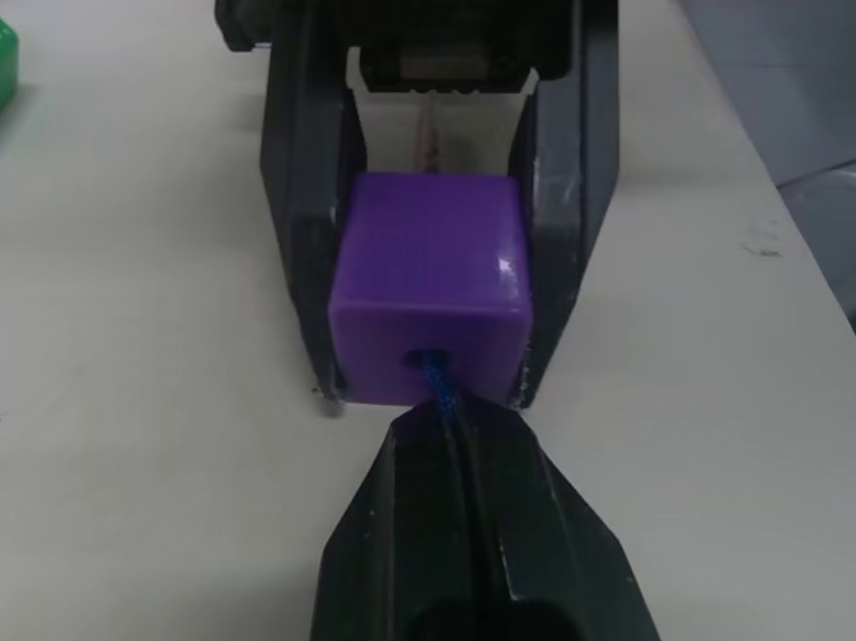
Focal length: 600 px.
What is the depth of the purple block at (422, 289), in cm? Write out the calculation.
True size ≈ 2.8 cm
Edges: (333, 289), (528, 289)
Size in the image = 528 − 333 = 195 px
Distance = focal length × true size / size in the image = 600 × 2.8 / 195 = 8.6 cm
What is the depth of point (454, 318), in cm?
8.5
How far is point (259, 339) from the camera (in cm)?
12.1
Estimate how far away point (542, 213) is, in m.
0.09
